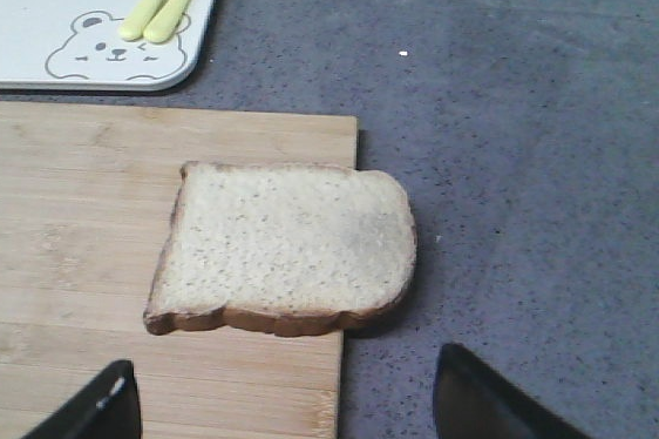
the bread how wide
[mm] Approx. 136 mm.
The bread is how far from the camera? [mm] Approx. 313 mm.
Along the viewing direction, how far away is the wooden board seen at x=40, y=224? [mm] Approx. 355 mm.
